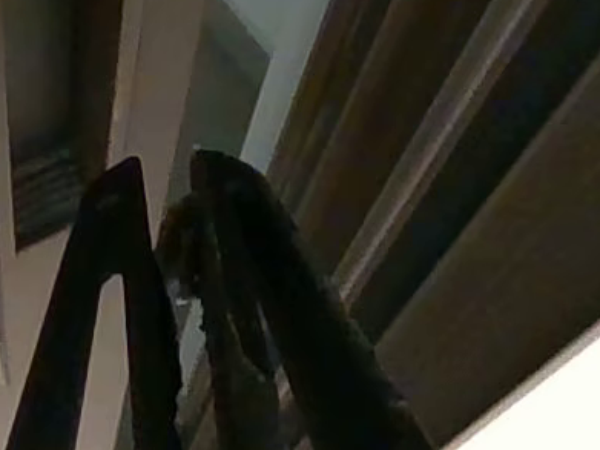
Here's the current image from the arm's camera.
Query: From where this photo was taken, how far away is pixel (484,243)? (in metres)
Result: approx. 0.301 m
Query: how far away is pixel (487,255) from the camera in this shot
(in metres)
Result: approx. 0.305 m
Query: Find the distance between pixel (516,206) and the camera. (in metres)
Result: approx. 0.284 m
